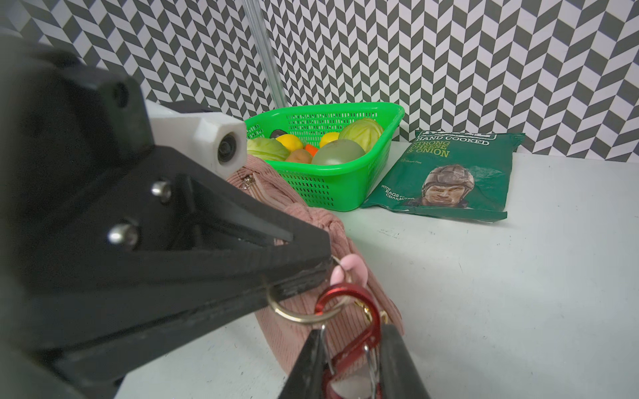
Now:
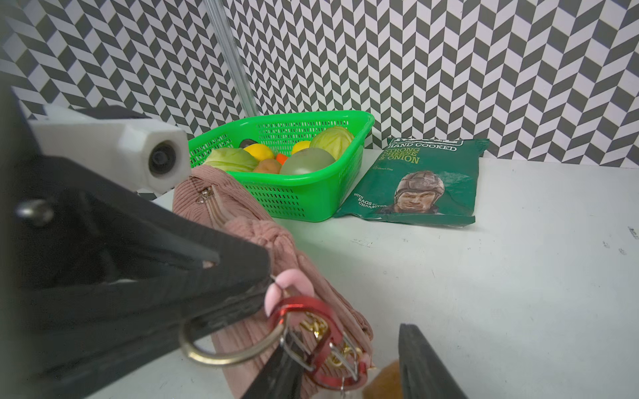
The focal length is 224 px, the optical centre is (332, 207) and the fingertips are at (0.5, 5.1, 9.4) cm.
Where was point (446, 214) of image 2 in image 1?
[476, 209]
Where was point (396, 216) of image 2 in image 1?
[424, 209]
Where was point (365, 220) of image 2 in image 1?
[392, 211]
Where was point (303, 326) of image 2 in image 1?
[356, 303]
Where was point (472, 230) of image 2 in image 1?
[502, 226]
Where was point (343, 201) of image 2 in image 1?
[371, 193]
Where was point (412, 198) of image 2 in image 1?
[441, 191]
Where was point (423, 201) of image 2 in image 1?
[452, 195]
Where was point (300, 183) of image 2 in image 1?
[331, 173]
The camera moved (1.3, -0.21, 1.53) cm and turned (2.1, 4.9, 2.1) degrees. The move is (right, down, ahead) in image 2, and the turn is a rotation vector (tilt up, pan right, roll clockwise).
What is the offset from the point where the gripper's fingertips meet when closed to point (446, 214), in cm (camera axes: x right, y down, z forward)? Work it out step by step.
Same point in image 1: (476, 209)
Lens distortion: small
Corrected for the turn = (476, 209) rotated by (-2.1, -4.9, -2.1) degrees = (450, 212)
Shift in x = 450 - 446 = 4 px, too small to triangulate
Depth by eye ≈ 28.0 cm
Right of the camera = (x - centre x) · depth / focal length = (446 - 332) · 28.0 / 224 = 14.2 cm
Down from the camera = (y - centre y) · depth / focal length = (214 - 207) · 28.0 / 224 = 0.9 cm
Offset = (right, down, depth) - fingertips = (14.2, 0.9, 28.0) - (0.5, 5.1, 9.4) = (13.7, -4.2, 18.6) cm
Would the fingertips close on that exact spot? no
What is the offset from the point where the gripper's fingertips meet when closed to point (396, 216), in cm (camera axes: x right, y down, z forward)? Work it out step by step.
Same point in image 1: (424, 209)
Lens distortion: small
Corrected for the turn = (424, 209) rotated by (-2.1, -4.9, -2.1) degrees = (403, 214)
Shift in x = 403 - 396 = 7 px, too small to triangulate
Depth by eye ≈ 29.8 cm
Right of the camera = (x - centre x) · depth / focal length = (396 - 332) · 29.8 / 224 = 8.5 cm
Down from the camera = (y - centre y) · depth / focal length = (216 - 207) · 29.8 / 224 = 1.2 cm
Offset = (right, down, depth) - fingertips = (8.5, 1.2, 29.8) - (0.5, 5.1, 9.4) = (8.0, -3.9, 20.4) cm
Would the fingertips close on that exact spot? no
